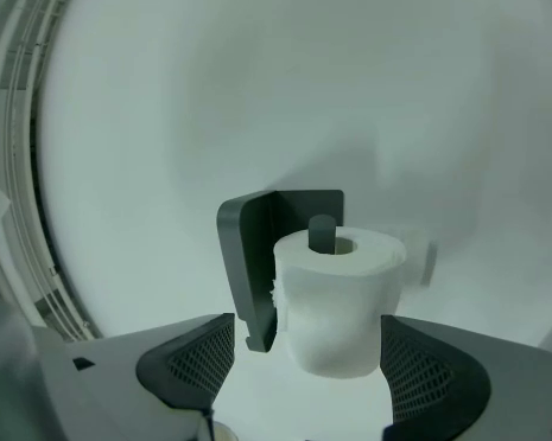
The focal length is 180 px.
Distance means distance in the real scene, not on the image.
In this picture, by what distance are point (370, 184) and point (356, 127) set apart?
0.202ft

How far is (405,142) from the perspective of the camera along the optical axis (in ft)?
0.480

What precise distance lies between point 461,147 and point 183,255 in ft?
1.333

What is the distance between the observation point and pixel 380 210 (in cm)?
17.4

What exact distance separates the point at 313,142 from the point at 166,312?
0.448 meters

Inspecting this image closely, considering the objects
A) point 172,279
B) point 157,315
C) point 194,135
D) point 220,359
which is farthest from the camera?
point 157,315

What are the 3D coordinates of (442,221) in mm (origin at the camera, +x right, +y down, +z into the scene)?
(187, -1, 151)

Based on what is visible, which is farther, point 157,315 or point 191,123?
point 157,315

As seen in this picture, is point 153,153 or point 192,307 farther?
point 192,307

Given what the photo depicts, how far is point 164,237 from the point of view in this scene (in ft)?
0.944

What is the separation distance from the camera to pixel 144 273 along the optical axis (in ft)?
1.126

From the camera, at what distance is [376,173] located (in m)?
0.165

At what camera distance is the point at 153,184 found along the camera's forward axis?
0.264 meters

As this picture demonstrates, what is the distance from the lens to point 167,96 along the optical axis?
0.712 feet

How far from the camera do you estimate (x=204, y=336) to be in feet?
0.215

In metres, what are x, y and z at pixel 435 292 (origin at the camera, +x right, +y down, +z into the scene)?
(0.210, 0.098, 0.173)

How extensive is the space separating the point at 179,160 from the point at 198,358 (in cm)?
24.6

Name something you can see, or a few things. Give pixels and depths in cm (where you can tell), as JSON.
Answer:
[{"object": "new roll", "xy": [340, 304]}, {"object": "dark holder plate", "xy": [257, 256], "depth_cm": 16.2}]
